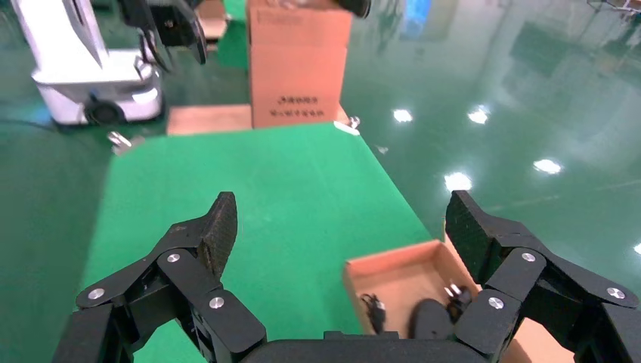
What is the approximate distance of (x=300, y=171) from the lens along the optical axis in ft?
2.23

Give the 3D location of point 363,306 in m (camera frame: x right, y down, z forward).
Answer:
(0.056, 0.167, 0.452)

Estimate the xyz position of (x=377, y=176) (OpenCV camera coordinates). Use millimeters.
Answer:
(115, -18, 695)

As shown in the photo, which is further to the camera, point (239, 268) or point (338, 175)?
point (338, 175)

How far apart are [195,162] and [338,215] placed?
1.009 feet

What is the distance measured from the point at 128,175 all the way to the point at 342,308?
462mm

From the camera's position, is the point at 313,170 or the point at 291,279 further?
the point at 313,170

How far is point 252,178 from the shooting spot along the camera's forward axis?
64.8cm

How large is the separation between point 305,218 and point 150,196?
27.7 cm

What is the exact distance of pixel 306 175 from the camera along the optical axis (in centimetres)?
67.3

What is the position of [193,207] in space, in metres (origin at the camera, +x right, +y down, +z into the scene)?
(-0.225, 0.039, 0.572)

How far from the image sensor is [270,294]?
470mm

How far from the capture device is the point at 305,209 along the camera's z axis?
0.60 metres

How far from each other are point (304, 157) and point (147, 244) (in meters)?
0.35

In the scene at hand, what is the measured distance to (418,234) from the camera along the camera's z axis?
0.59 metres

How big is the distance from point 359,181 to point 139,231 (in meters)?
0.41

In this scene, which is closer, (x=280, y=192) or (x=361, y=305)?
(x=361, y=305)

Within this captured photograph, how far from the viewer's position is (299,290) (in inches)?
19.00

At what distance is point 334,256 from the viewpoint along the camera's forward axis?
0.54m

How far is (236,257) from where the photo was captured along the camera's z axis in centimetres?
50.8

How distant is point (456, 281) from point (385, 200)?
0.21 meters
